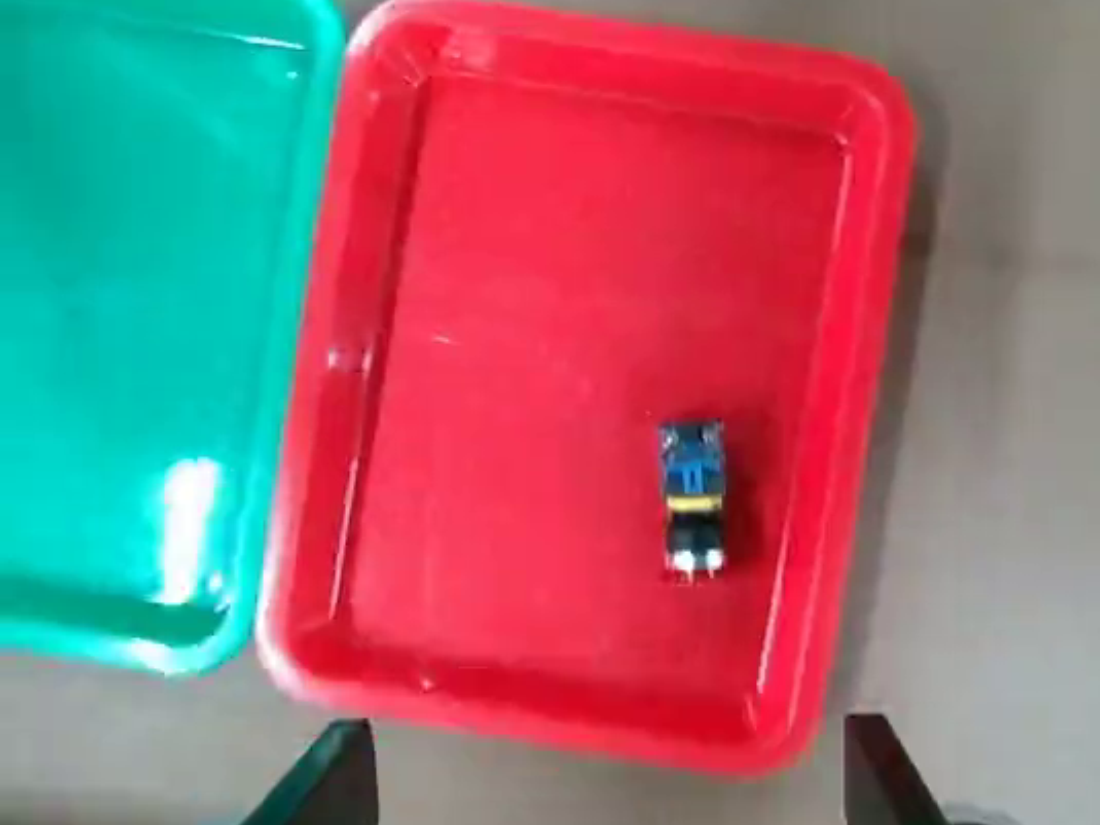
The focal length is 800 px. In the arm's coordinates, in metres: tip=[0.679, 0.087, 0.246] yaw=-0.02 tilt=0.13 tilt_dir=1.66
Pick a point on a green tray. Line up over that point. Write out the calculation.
Green tray: pixel (171, 77)
Going straight down, the gripper lands at: (652, 559)
Error right in the picture ≈ -0.238 m
Error up in the picture ≈ 0.241 m
Picture right, in the arm's axes = (cos(yaw), sin(yaw)) = (cos(-0.02), sin(-0.02)) = (1.000, -0.020)
Picture up, in the arm's axes = (-sin(yaw), cos(yaw)) = (0.020, 1.000)
Move = error right × picture right + error up × picture up = -0.238 × (1.000, -0.020) + 0.241 × (0.020, 1.000) = (-0.233, 0.246) m
New position = tip + move = (0.679, 0.087) + (-0.233, 0.246) = (0.446, 0.333) m
Distance to move = √((-0.233)² + 0.246²) = 0.339 m
Already lined up (within 0.02 m)? 0.339 ≥ 0.02, so no
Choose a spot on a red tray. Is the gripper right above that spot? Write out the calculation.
Red tray: pixel (601, 231)
Going straight down, the gripper lands at: (652, 559)
Error right in the picture ≈ -0.024 m
Error up in the picture ≈ 0.162 m
Picture right, in the arm's axes = (cos(yaw), sin(yaw)) = (cos(-0.02), sin(-0.02)) = (1.000, -0.020)
Picture up, in the arm's axes = (-sin(yaw), cos(yaw)) = (0.020, 1.000)
Move = error right × picture right + error up × picture up = -0.024 × (1.000, -0.020) + 0.162 × (0.020, 1.000) = (-0.021, 0.162) m
New position = tip + move = (0.679, 0.087) + (-0.021, 0.162) = (0.658, 0.249) m
Distance to move = √((-0.021)² + 0.162²) = 0.163 m
Lined up (within 0.02 m)? 0.163 ≥ 0.02, so no
